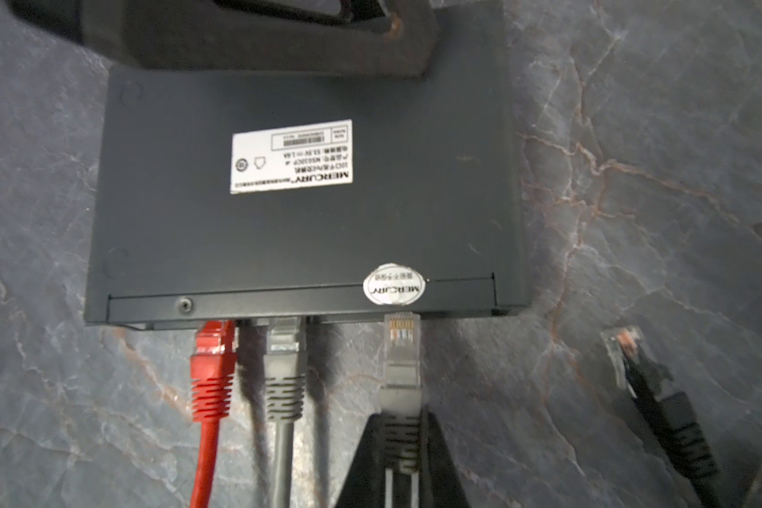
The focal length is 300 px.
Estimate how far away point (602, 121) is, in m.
0.120
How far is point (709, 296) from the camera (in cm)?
10.7
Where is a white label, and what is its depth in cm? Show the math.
Pixel: (291, 158)
Endpoints: (231, 162), (351, 151)
Span in the image = √((351 - 231)² + (162 - 151)²) = 121 px
Physical span ≈ 4.7 cm
Distance = focal length × physical span / span in the image = 300 × 4.7 / 121 = 11.7 cm
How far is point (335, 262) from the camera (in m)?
0.105
